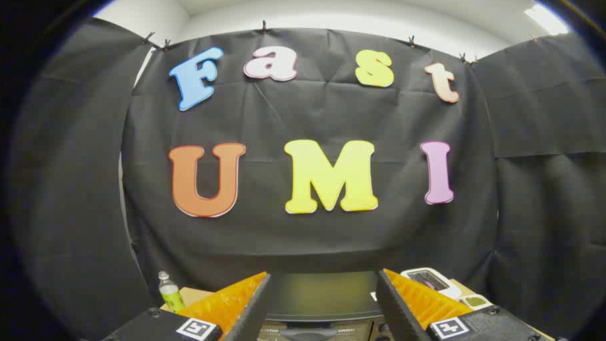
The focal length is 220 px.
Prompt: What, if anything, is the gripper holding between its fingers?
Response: The gripper does not appear to be holding anything.

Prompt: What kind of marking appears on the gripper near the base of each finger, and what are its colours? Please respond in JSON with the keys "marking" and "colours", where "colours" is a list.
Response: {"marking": "square fiducial-style marker", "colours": ["black", "white"]}

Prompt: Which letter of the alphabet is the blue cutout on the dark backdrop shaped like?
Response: The blue cutout is shaped like the letter F.

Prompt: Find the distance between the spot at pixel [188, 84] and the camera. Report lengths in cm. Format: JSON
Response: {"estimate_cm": 78.9}

